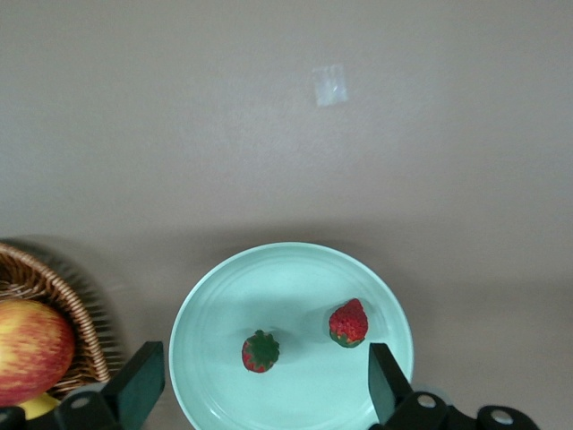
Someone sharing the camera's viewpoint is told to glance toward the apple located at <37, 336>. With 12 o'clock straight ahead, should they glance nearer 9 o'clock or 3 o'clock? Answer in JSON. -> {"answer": "9 o'clock"}
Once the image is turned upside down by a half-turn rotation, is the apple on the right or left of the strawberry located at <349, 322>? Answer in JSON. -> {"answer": "right"}
